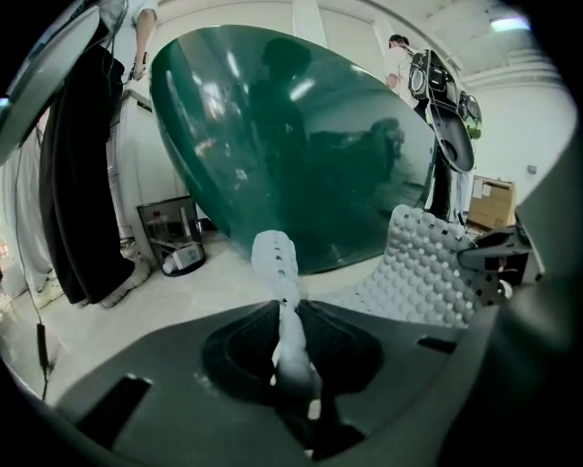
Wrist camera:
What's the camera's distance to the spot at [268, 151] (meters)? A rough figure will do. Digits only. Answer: 0.24
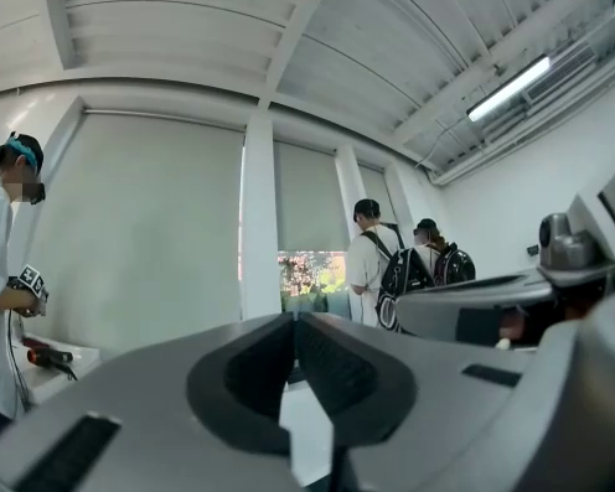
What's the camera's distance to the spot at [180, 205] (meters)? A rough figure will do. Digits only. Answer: 1.00
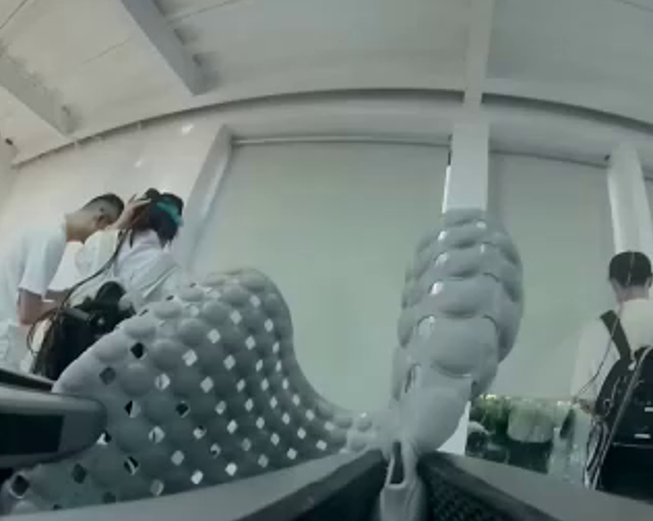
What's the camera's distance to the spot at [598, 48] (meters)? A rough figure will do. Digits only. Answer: 1.10
